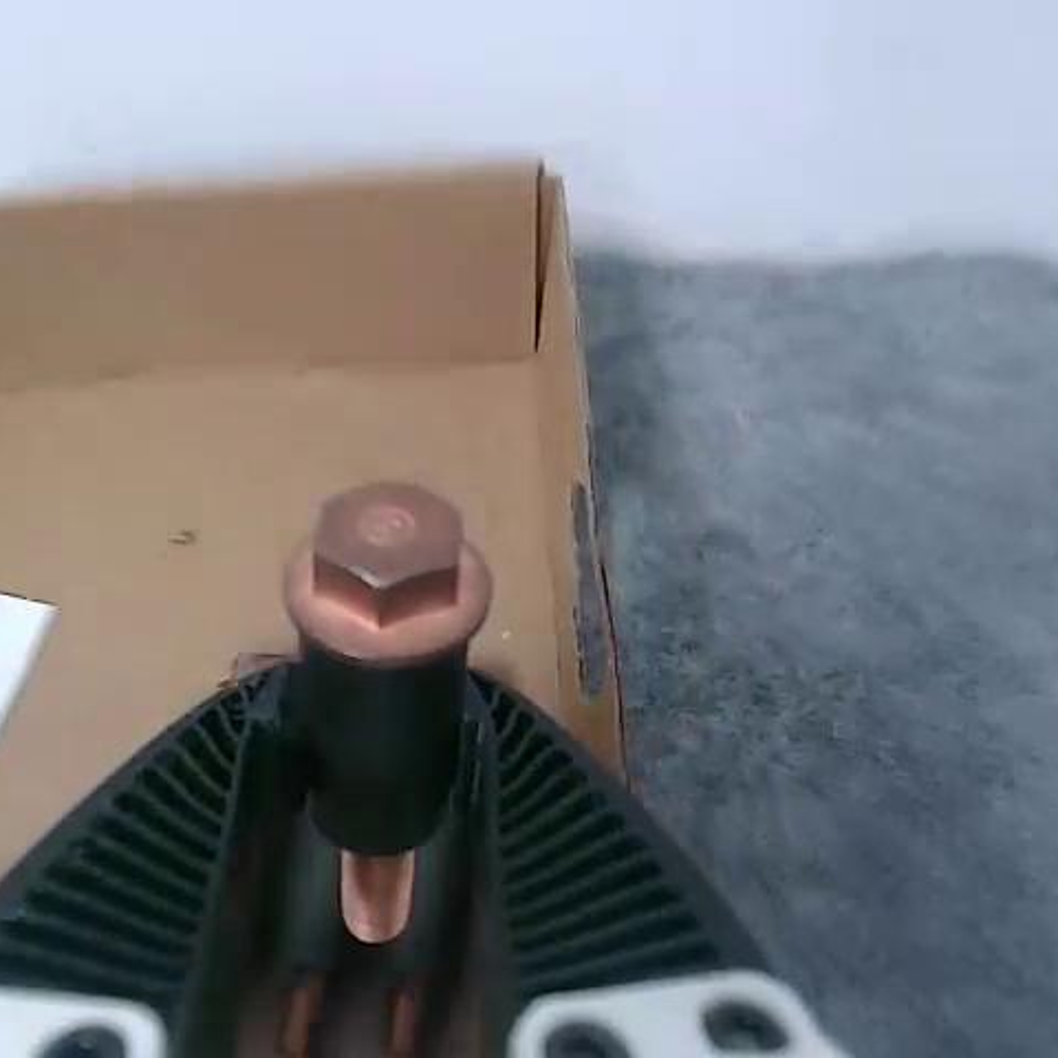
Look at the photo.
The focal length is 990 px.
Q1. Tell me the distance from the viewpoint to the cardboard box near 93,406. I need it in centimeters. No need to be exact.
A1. About 29 centimeters

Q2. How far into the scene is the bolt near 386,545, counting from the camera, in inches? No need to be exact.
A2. About 4 inches

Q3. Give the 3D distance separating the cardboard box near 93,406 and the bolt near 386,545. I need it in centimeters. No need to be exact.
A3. About 22 centimeters

